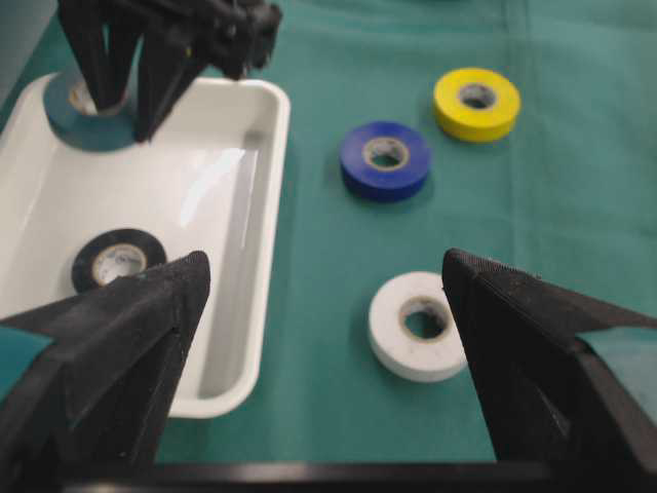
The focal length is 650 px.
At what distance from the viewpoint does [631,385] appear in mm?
88

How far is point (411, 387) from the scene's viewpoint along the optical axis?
0.44 metres

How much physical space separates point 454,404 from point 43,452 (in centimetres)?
37.5

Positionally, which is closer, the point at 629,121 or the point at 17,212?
the point at 17,212

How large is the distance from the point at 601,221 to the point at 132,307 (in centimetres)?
48.2

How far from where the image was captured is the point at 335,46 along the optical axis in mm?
649

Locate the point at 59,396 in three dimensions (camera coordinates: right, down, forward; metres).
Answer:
(-0.038, 0.022, 0.094)

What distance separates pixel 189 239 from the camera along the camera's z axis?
0.51 m

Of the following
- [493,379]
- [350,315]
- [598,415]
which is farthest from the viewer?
[350,315]

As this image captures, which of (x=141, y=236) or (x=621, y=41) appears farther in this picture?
(x=621, y=41)

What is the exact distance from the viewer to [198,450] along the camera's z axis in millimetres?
415

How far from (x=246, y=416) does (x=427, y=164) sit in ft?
0.81

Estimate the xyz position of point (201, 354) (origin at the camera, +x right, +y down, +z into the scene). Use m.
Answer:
(-0.082, 0.078, 0.453)

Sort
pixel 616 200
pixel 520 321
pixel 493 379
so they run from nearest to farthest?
pixel 520 321 → pixel 493 379 → pixel 616 200

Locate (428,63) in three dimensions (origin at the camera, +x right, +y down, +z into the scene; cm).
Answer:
(10.6, -17.4, 63.6)

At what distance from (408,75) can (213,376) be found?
347 millimetres

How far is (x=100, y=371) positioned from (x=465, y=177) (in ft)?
1.57

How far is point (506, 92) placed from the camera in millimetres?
582

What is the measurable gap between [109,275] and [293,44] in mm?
305

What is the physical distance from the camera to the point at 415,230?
1.701ft

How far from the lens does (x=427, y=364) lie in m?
0.43

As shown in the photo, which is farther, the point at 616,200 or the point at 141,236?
the point at 616,200

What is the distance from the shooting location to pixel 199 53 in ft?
1.06
